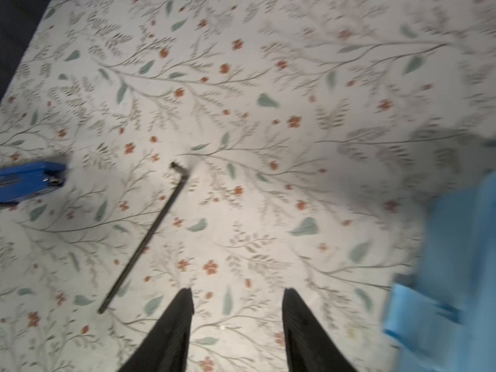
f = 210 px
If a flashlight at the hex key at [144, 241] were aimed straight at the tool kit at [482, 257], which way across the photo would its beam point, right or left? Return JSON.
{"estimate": "right"}

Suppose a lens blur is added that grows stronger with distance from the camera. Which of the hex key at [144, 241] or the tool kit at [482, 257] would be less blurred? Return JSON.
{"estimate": "the tool kit"}

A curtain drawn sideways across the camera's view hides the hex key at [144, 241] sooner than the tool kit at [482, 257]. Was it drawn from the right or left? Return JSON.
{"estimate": "left"}

